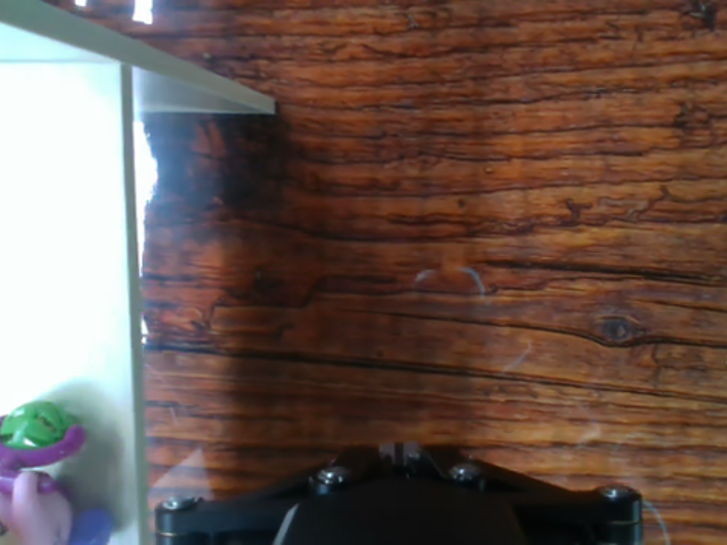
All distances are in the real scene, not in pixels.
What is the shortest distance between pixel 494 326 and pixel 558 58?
0.215 meters

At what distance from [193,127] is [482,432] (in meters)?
0.341

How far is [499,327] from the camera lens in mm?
550

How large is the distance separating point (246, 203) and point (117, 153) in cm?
26.7

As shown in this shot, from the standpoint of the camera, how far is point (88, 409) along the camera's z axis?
313 mm

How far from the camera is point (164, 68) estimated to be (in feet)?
1.096

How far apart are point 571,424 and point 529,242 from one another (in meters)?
0.155

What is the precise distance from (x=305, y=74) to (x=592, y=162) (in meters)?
0.235

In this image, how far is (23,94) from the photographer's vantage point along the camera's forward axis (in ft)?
0.971

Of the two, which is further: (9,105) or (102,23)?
(102,23)

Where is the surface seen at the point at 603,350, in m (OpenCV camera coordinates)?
(0.194, 0.063, 0.543)

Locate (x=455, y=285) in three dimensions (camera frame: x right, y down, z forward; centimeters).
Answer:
(7.4, 1.0, 54.9)

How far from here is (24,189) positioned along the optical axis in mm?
302

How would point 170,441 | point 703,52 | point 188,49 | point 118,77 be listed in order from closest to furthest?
point 118,77
point 703,52
point 188,49
point 170,441

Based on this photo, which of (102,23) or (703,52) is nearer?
(703,52)

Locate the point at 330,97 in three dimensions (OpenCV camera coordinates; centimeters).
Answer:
(-2.5, -13.8, 54.1)

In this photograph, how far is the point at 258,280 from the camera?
57.0 centimetres

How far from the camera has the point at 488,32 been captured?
51.8 centimetres

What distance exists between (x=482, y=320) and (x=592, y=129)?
173 mm

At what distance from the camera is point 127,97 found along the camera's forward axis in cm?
29.6

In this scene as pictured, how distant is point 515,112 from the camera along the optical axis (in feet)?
1.718

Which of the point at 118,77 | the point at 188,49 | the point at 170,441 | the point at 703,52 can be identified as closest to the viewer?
the point at 118,77
